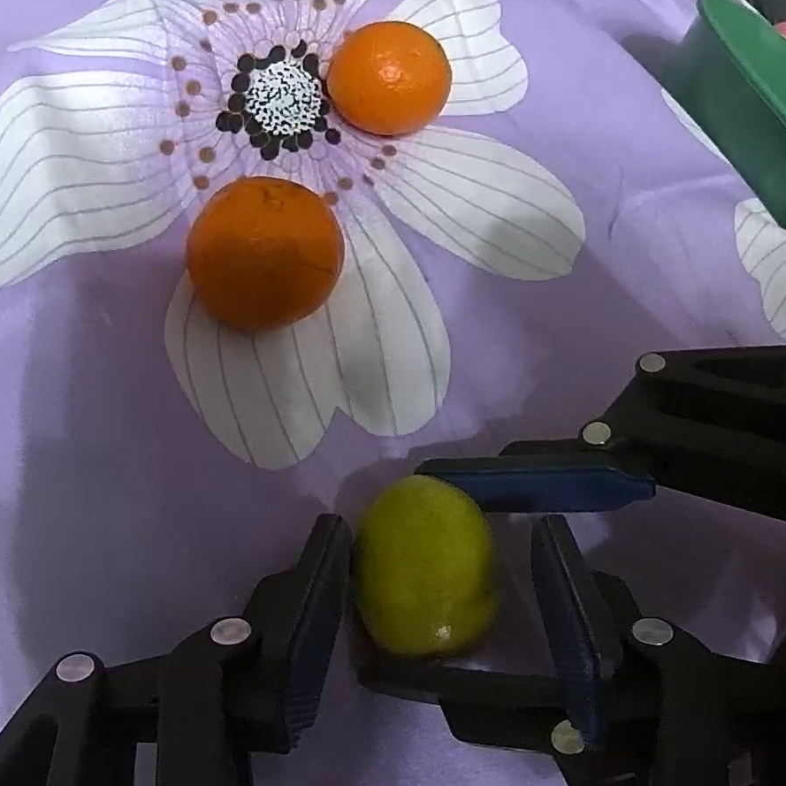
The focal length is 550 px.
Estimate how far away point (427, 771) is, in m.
0.100
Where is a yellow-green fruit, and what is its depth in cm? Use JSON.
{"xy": [427, 586], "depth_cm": 10.4}
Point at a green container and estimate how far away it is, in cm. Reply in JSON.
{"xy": [785, 127], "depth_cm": 19.6}
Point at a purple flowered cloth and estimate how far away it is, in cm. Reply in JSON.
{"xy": [9, 454], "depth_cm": 9.3}
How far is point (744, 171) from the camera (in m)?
0.230
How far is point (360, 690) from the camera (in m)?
0.106
